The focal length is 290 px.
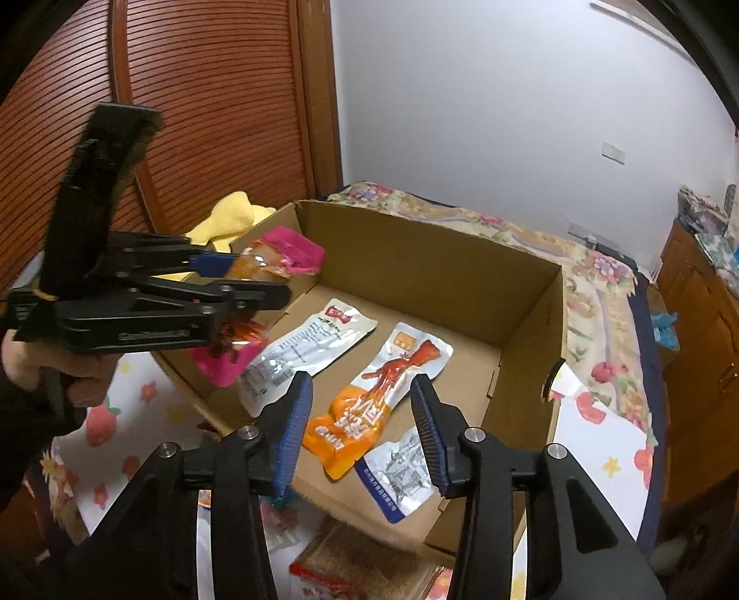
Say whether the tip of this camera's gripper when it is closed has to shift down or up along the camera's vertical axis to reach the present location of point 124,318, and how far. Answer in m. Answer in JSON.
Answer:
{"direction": "up", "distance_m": 0.031}

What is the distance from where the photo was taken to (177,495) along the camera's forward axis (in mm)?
50

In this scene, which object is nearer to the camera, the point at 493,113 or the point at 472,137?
the point at 493,113

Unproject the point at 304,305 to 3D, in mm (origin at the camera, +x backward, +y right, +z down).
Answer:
(-373, -77, -1)

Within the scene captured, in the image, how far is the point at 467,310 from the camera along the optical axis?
295 mm

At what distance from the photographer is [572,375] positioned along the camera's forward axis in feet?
1.405

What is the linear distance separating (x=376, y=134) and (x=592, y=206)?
5.359 feet

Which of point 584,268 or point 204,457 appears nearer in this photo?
point 204,457

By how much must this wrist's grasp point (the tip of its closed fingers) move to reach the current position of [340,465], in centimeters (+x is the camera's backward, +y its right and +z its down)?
(-8.6, -2.0, 10.0)

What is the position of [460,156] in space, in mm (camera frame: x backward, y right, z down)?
(-1654, 669, -1017)

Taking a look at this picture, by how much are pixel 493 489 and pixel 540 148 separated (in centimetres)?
195.0

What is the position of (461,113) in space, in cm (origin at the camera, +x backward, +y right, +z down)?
(-144.5, 63.9, -124.1)

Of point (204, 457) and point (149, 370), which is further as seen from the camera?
point (149, 370)

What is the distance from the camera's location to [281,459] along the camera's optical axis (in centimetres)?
7.2

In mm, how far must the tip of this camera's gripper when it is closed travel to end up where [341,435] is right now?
131

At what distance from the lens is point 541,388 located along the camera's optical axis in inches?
5.98

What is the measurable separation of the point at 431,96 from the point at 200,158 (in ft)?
4.993

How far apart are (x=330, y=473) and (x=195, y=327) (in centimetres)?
17.4

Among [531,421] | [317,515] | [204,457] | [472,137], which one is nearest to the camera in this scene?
[204,457]

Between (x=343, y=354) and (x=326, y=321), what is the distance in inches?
1.88

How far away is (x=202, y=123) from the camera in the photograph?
64.8cm

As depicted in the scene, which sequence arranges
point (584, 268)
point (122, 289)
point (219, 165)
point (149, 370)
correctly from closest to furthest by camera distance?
point (122, 289) → point (149, 370) → point (219, 165) → point (584, 268)

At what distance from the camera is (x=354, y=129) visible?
1902mm

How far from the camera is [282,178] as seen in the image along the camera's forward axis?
3.438 ft

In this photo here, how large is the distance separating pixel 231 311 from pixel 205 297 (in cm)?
2.6

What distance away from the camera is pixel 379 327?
1.102 feet

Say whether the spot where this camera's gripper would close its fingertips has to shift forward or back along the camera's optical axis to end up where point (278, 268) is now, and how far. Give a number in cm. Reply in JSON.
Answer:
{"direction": "forward", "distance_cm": 5.4}
